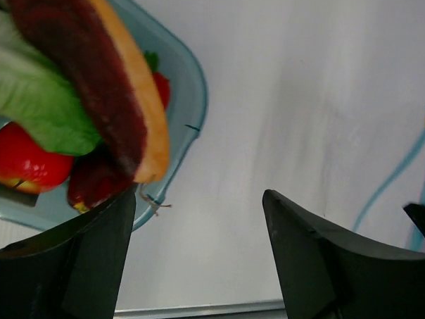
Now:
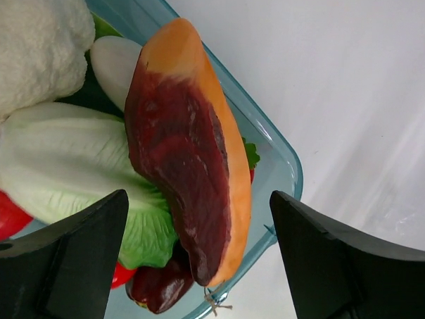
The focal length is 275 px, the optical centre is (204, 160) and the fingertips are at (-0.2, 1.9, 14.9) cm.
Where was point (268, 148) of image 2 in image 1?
[170, 53]
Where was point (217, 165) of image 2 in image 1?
[106, 47]
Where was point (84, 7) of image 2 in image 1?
out of view
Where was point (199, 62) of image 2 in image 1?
out of view
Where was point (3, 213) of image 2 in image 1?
out of view
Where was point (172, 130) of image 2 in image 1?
out of view
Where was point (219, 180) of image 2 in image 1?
[113, 64]
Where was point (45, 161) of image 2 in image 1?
out of view
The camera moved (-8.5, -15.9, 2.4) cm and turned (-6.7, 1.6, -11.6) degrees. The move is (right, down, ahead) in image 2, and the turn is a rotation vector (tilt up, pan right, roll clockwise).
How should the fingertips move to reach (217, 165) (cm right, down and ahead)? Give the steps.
Match in image 1: (106, 47)
Lens distortion: small
Corrected for the turn = (106, 47) rotated by (6.7, -1.6, 11.6) degrees = (121, -14)
Disparity in y = -14 - 165 = -179 px
Pixels from centre = -14 - 160 = -174 px
Depth = (focal length * move down - pixels from centre * move ahead) / disparity = (275 * (-15.9) - (-174) * 2.4) / (-179) = (-4372.5 - (-417.6)) / (-179) = -3954.9 / (-179) = 22.1 cm
Right of the camera = (x - centre x) * depth / focal length = (217 - 204) * 22.1 / 275 = 1.0 cm
Down from the camera = (y - centre y) * depth / focal length = (165 - 160) * 22.1 / 275 = 0.4 cm
From the fingertips = (right, down, depth) - fingertips = (1.0, 0.4, 22.1) - (-0.2, 1.9, 14.9) = (1.2, -1.5, 7.2) cm
If I closed now, would that point be between the fingertips? no
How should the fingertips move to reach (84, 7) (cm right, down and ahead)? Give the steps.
Match in image 1: out of view, so can't triangulate
Estimated depth ~ 18.7 cm
Right of the camera ~ -8.2 cm
Down from the camera ~ -10.6 cm
From the fingertips = (right, down, depth) - fingertips = (-8.2, -10.6, 18.7) - (-0.2, 1.9, 14.9) = (-8.0, -12.5, 3.8) cm
If I closed now, would that point be between the fingertips? no
